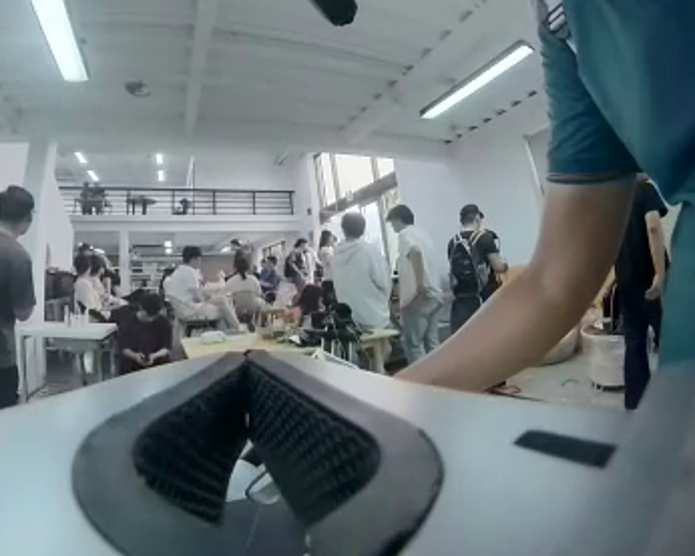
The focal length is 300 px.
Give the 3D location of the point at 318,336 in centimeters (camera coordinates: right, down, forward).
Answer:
(-17.0, 36.2, 193.5)

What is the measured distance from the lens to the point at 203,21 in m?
1.148

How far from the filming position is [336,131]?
10.978ft

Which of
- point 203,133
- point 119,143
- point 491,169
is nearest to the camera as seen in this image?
point 119,143

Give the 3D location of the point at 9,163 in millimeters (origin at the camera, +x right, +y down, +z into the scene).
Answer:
(-3337, -977, 1604)

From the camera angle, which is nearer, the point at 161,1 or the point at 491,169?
the point at 161,1

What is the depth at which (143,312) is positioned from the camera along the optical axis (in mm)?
2244

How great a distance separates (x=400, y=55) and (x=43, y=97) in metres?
3.156

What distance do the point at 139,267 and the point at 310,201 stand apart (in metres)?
3.134

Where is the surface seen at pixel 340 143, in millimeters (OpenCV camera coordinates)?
(-15, -1561, 3390)

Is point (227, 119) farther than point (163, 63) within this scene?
Yes

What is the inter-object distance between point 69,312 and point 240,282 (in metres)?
1.993

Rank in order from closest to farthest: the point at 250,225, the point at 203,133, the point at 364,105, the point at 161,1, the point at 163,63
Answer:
1. the point at 161,1
2. the point at 163,63
3. the point at 203,133
4. the point at 364,105
5. the point at 250,225

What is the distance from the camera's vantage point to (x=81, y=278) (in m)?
2.398

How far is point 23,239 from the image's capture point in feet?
5.132

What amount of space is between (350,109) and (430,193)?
7.769ft

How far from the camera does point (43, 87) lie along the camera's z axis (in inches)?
47.85

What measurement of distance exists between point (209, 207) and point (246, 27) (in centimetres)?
340.5

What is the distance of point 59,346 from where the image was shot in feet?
5.654

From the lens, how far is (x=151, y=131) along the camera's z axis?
215.7cm

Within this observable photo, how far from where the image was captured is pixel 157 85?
1.741 meters

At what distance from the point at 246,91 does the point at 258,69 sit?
33.6 centimetres
